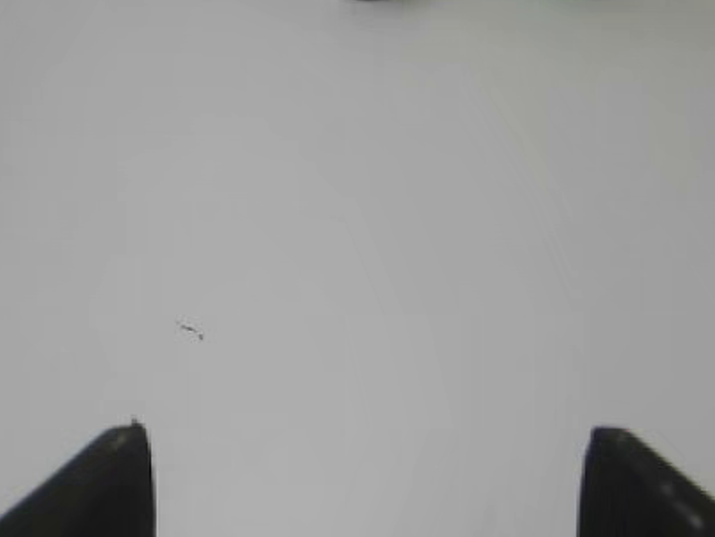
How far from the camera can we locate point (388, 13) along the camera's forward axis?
0.510 m

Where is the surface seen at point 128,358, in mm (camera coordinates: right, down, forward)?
(-96, 38, 367)

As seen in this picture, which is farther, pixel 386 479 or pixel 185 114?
pixel 185 114

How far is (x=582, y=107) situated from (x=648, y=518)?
0.387 m

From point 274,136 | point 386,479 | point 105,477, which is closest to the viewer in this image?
point 105,477

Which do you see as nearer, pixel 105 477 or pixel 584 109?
pixel 105 477

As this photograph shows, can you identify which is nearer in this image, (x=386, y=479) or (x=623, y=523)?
(x=623, y=523)

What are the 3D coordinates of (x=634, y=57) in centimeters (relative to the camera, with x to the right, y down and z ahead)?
(15.1, -11.5, 48.1)

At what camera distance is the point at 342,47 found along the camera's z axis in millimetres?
491

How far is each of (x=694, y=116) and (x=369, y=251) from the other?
189 millimetres

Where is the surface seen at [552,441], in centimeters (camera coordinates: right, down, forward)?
(7.5, 6.7, 33.9)

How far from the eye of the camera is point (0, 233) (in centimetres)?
40.6

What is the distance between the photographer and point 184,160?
43.7 centimetres

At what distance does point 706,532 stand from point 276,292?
30.6 centimetres

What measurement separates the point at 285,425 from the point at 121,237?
127 mm

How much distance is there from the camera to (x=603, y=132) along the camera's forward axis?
1.458ft

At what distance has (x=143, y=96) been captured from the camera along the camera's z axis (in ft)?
1.530

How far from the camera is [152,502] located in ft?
0.387

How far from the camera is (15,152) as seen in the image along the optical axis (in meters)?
0.438

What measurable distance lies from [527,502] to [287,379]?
10.6 centimetres

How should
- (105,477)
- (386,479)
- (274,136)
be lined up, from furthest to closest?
(274,136)
(386,479)
(105,477)

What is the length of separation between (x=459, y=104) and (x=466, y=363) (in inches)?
6.33

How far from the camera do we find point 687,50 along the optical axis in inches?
19.08
